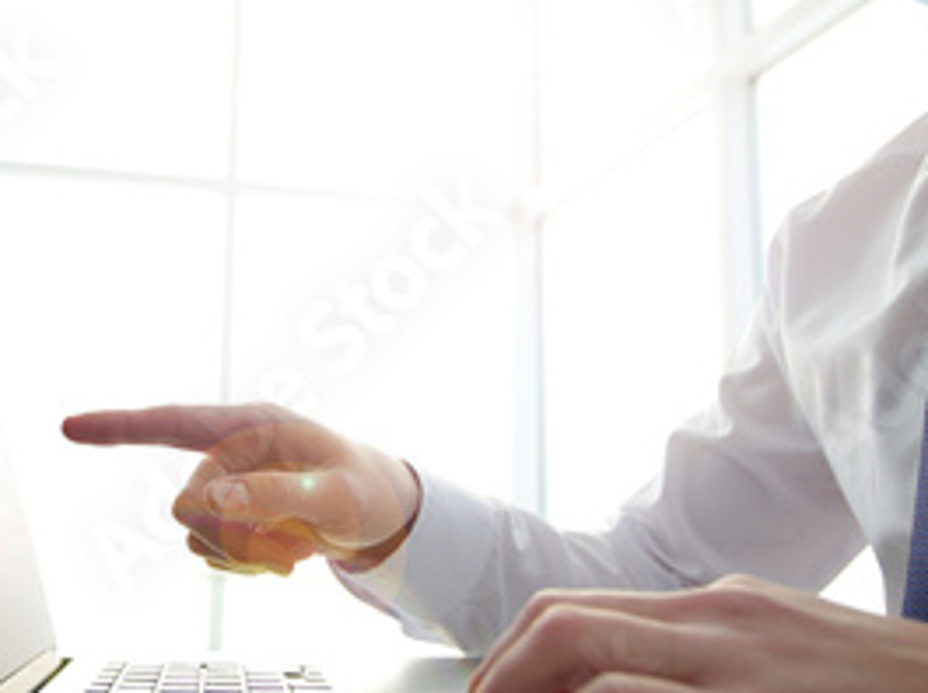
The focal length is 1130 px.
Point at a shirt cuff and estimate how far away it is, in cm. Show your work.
Pixel: (432, 561)
Opposite edges: (397, 617), (474, 495)
Size in the image = √((474 − 397)² + (617 − 495)²) = 144 px
True size ≈ 7.4 cm
Distance from the camera = focal length × true size ÷ size in the image = 1130 × 7.4 ÷ 144 = 58.1 cm
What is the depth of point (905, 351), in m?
0.511
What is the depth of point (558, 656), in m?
0.303
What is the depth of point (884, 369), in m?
0.515
